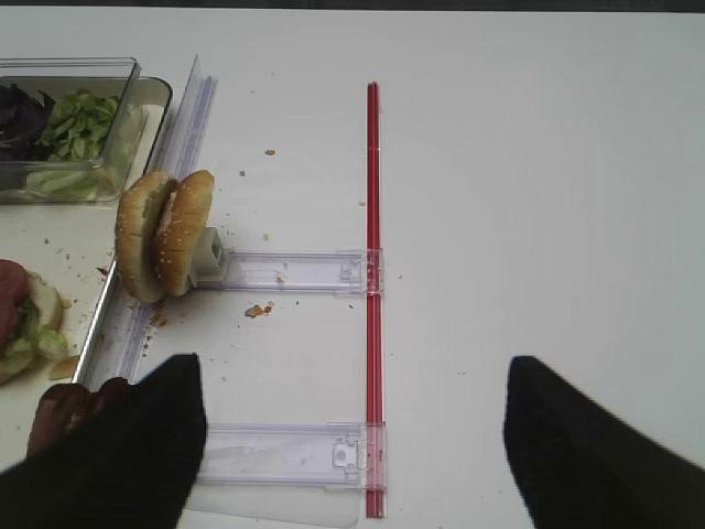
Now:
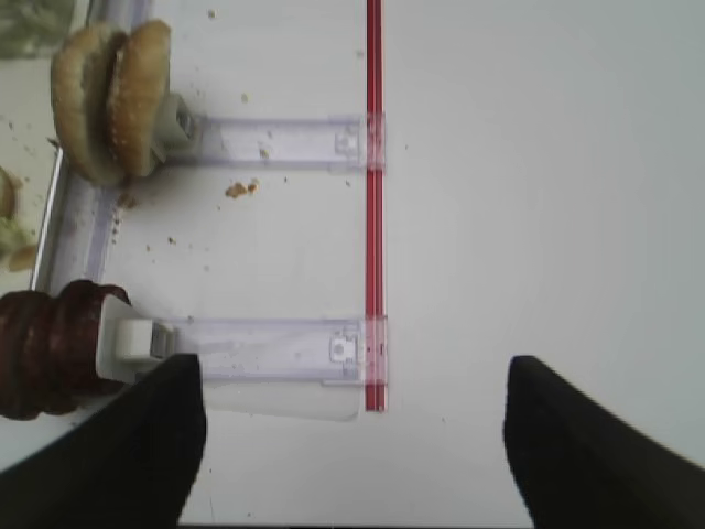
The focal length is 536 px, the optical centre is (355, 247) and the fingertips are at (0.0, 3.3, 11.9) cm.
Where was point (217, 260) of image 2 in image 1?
[234, 372]
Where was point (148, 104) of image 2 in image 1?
[193, 231]
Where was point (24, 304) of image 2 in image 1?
[71, 393]
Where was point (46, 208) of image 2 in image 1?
[93, 317]
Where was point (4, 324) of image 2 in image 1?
[53, 406]
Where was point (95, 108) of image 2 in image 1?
[148, 236]
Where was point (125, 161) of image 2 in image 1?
[166, 280]
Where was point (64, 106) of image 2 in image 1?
[126, 231]
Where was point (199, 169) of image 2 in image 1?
[224, 293]
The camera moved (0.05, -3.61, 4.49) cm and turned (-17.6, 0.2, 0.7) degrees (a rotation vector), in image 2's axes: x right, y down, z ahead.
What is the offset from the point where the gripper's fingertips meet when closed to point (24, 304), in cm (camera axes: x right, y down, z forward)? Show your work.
In image 1: (71, 393)
Lens distortion: small
Corrected for the turn = (71, 393) rotated by (17.6, -0.2, -0.7) degrees = (79, 228)
Parallax in y = 228 - 304 = -76 px
Pixels from centre = 228 - 247 = -19 px
Depth = (focal length * move down - pixels from centre * move ahead) / parallax = (536 * (-3.61) - (-19) * 4.49) / (-76) = (-1934.96 - (-85.31)) / (-76) = -1849.65 / (-76) = 24.3 cm
Right of the camera ~ -14.9 cm
Down from the camera ~ 2.5 cm
Offset = (right, down, depth) - fingertips = (-14.9, 2.5, 24.3) - (0.0, 3.3, 11.9) = (-14.9, -0.8, 12.4) cm
Is that point where the fingertips would close? no
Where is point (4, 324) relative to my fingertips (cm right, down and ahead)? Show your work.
In image 1: (53, 406)
Lens distortion: small
Corrected for the turn = (53, 406) rotated by (17.6, -0.2, -0.7) degrees = (64, 241)
Parallax in y = 241 - 324 = -83 px
Pixels from centre = 241 - 247 = -6 px
Depth = (focal length * move down - pixels from centre * move ahead) / parallax = (536 * (-3.61) - (-6) * 4.49) / (-83) = (-1934.96 - (-26.94)) / (-83) = -1908.02 / (-83) = 23.0 cm
Right of the camera ~ -14.9 cm
Down from the camera ~ 3.3 cm
Offset = (right, down, depth) - fingertips = (-14.9, 3.3, 23.0) - (0.0, 3.3, 11.9) = (-14.9, 0.0, 11.1) cm
Is that point where the fingertips would close? no
